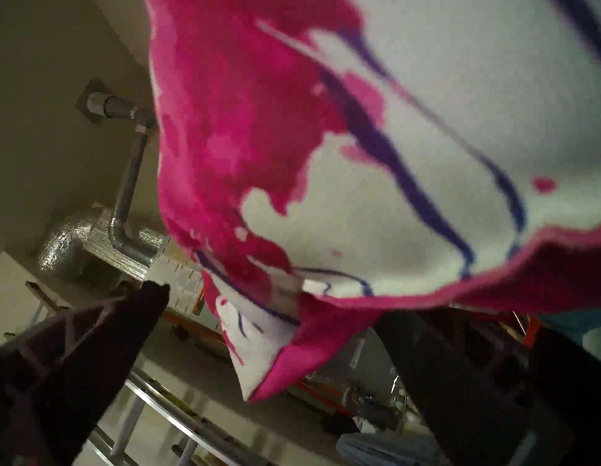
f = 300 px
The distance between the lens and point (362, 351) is 150.3 cm.
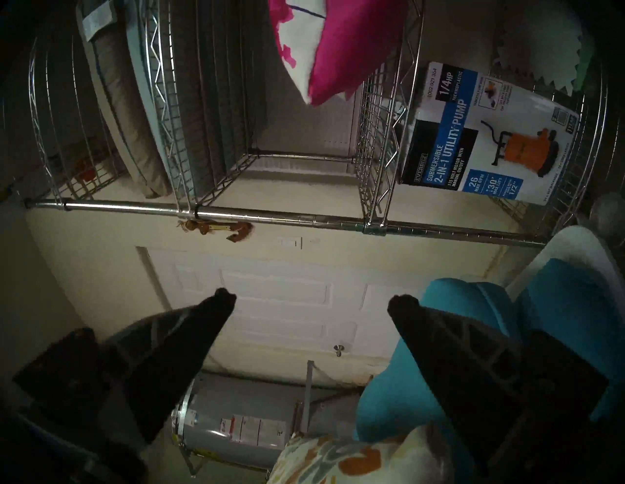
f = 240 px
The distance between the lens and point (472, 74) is 29.7 cm.
